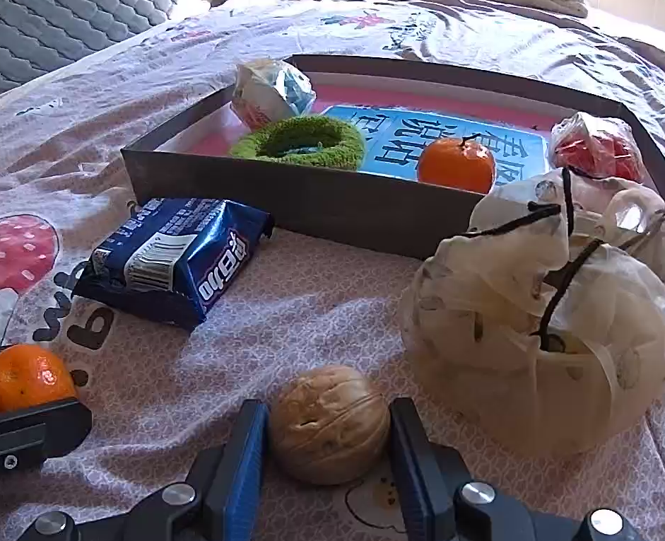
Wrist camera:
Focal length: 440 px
- Locate a tan walnut with one point.
- column 329, row 422
